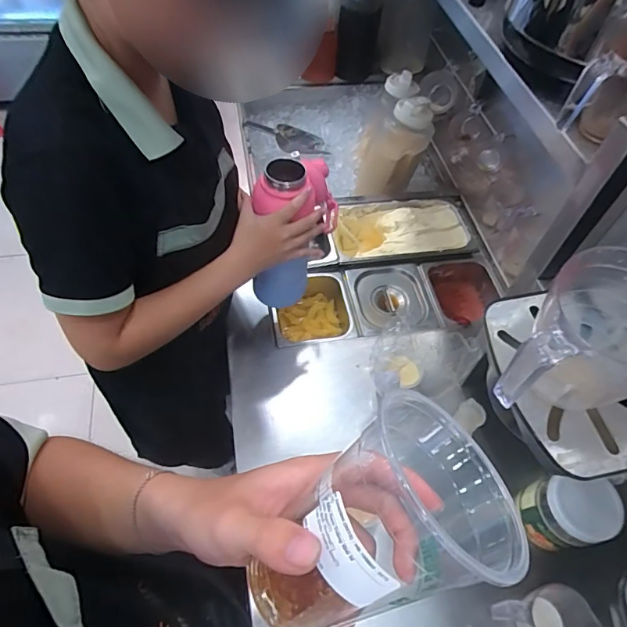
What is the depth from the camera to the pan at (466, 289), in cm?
99.4
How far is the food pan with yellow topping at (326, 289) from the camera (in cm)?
94.1
